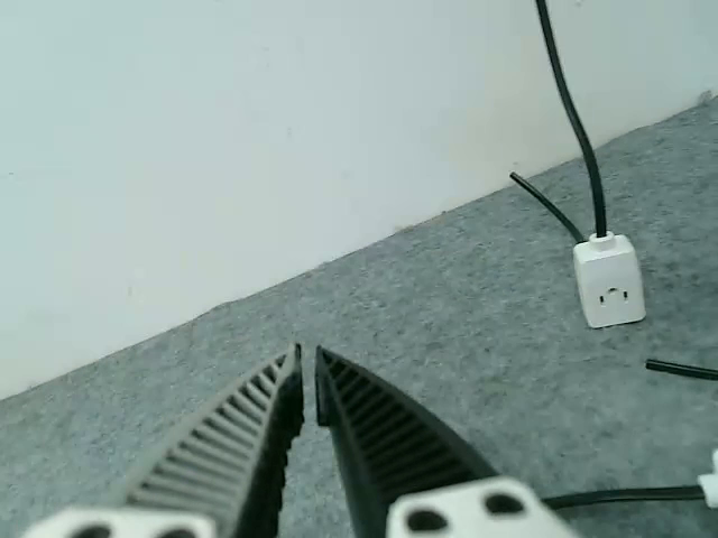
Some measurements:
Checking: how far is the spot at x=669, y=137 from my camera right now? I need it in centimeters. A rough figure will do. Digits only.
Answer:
45
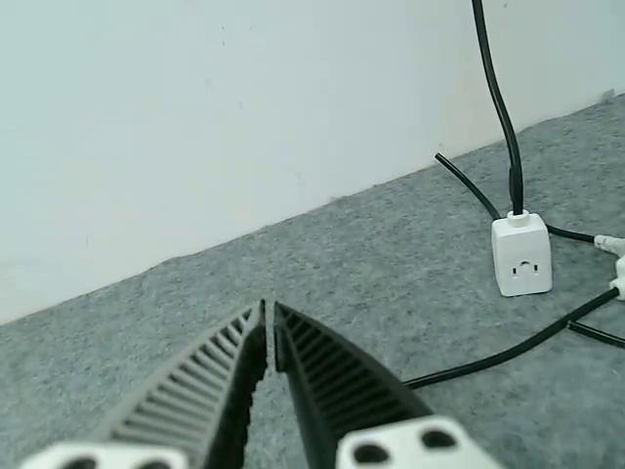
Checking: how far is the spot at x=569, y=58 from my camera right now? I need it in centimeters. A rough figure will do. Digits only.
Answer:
46
